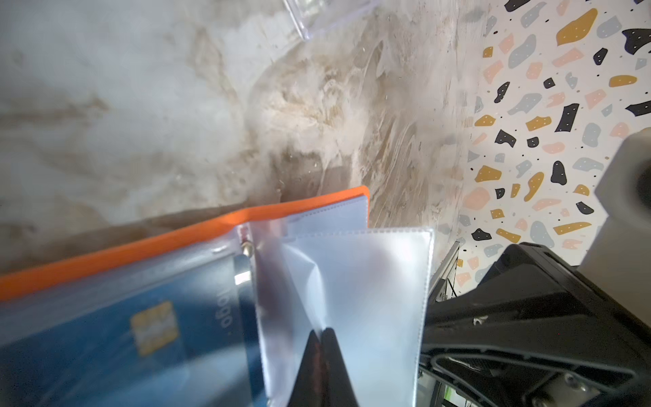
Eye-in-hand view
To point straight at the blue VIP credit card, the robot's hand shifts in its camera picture up.
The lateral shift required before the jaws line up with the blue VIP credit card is 40 mm left.
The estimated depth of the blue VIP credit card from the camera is 59 mm.
